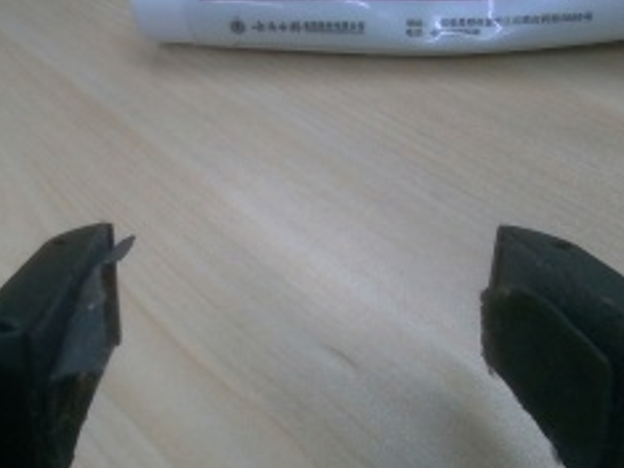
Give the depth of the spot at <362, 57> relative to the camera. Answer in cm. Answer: 17.9
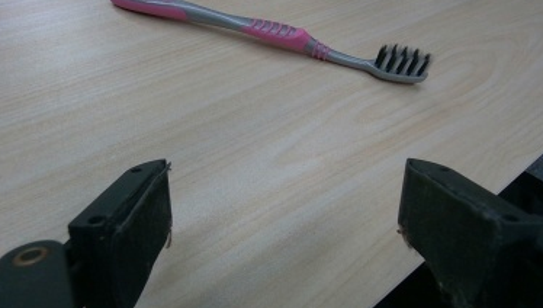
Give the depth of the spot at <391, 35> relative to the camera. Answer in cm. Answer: 20.9
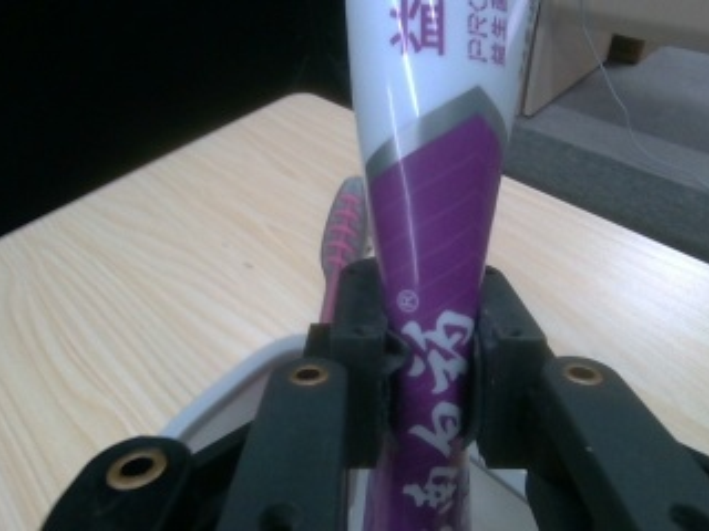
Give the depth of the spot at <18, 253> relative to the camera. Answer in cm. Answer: 38.8
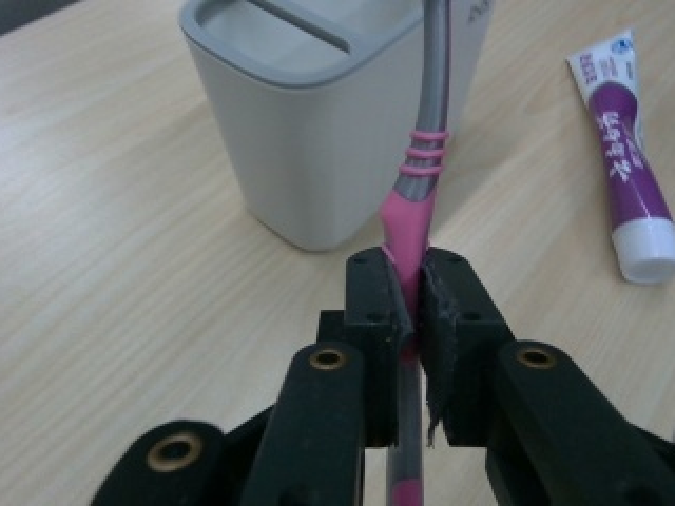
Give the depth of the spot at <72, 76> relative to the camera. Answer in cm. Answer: 33.6
